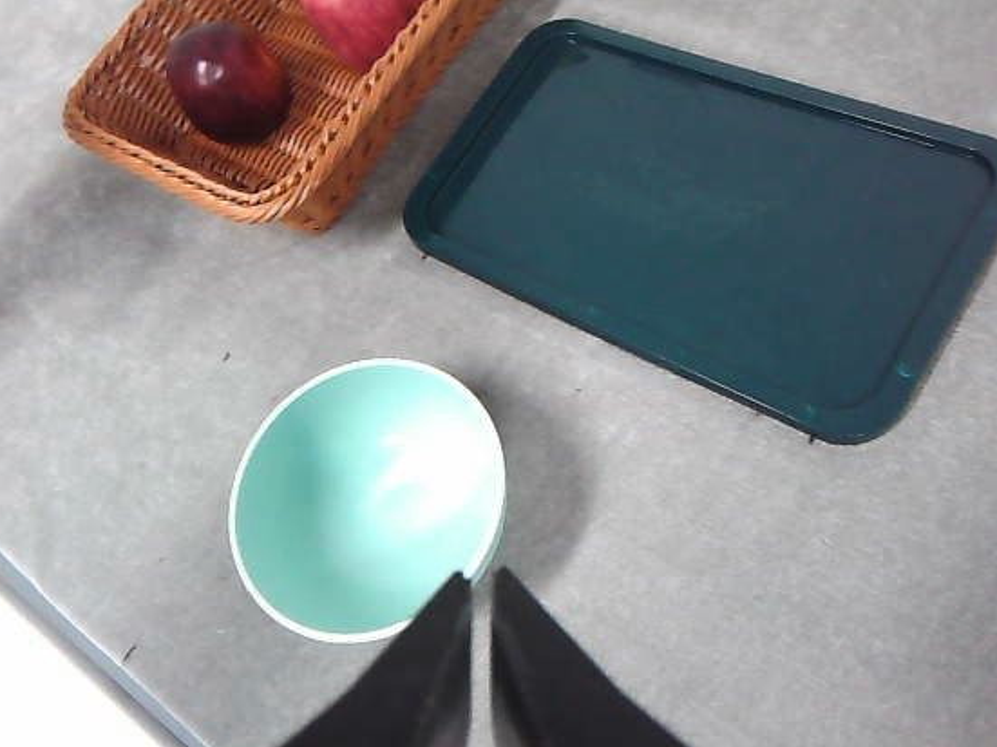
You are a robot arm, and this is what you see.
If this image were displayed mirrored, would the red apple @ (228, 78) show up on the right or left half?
right
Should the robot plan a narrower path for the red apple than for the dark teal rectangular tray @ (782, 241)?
yes
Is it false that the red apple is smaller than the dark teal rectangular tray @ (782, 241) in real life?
no
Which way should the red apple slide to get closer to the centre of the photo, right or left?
right
